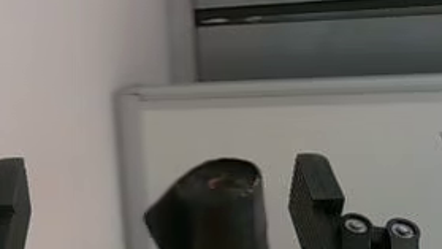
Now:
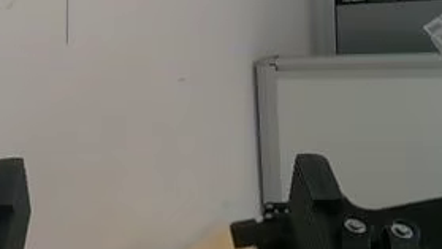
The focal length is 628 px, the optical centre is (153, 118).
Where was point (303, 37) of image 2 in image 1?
[162, 61]
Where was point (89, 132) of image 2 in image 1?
out of view
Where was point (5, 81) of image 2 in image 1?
out of view
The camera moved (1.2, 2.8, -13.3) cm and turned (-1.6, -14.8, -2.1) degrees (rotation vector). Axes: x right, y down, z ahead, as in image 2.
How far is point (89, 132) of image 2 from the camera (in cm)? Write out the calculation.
In image 1: out of view, so can't triangulate
Estimated depth ≈ 66.4 cm
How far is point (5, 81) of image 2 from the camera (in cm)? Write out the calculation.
In image 1: out of view, so can't triangulate
Estimated depth ≈ 56.2 cm
